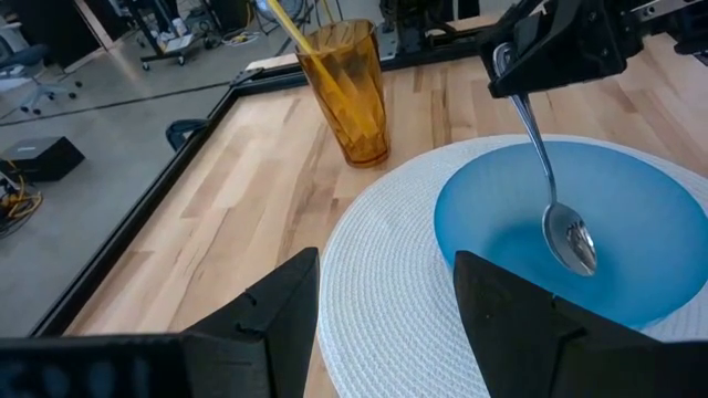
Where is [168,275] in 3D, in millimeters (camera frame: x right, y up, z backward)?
(-218, -82, -413)

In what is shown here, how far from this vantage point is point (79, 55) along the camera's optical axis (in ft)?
13.974

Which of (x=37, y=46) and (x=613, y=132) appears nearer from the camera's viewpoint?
(x=613, y=132)

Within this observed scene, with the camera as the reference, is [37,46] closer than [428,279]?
No

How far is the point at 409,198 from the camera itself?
413 mm

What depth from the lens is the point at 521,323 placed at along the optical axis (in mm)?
70

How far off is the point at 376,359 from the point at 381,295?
59mm

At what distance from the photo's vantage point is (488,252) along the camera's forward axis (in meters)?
0.328

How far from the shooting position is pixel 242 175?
1.743 ft

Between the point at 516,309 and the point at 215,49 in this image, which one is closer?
the point at 516,309

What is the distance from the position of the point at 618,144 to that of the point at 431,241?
24.6cm

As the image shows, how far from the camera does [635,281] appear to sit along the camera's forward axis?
0.850 ft

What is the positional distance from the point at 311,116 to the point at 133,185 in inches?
87.49

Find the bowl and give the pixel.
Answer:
(620, 221)

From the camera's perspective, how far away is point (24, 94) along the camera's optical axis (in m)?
3.967

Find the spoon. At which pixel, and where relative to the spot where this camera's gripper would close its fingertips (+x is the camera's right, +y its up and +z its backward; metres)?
(559, 210), offset (0.152, 0.015, -0.177)

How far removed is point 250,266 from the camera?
1.293ft

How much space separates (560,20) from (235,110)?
606mm

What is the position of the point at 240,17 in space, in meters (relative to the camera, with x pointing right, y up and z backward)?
(-1.308, 2.116, -3.997)
